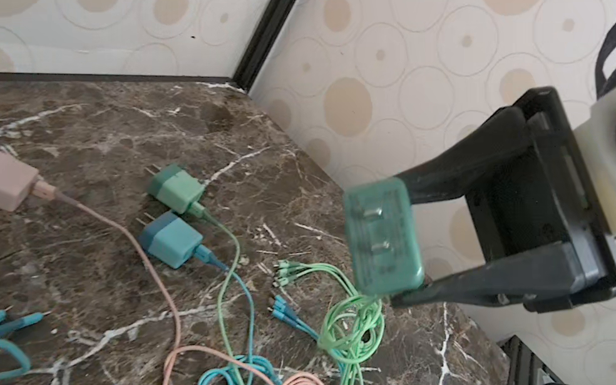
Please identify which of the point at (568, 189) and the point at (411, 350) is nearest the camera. The point at (568, 189).
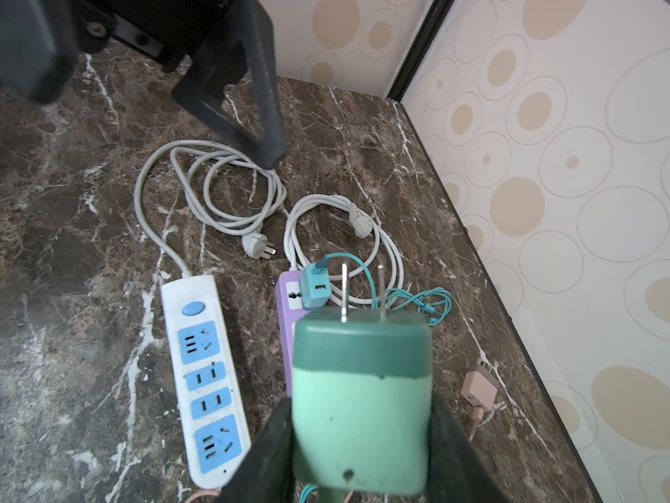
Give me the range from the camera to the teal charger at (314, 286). 12.6 inches.
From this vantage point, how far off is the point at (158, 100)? 18.4 inches.
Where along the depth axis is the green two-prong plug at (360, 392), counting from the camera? 2.9 inches.
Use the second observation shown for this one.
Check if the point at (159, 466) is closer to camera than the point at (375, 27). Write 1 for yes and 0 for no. 1
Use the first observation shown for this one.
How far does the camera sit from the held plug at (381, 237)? 6.7 inches.
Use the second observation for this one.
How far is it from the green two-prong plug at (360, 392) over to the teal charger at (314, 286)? 9.7 inches.
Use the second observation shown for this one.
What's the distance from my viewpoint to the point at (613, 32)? 14.2 inches.
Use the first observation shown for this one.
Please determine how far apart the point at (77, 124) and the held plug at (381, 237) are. 19.2 inches.
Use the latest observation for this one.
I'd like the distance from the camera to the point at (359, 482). 2.9 inches.
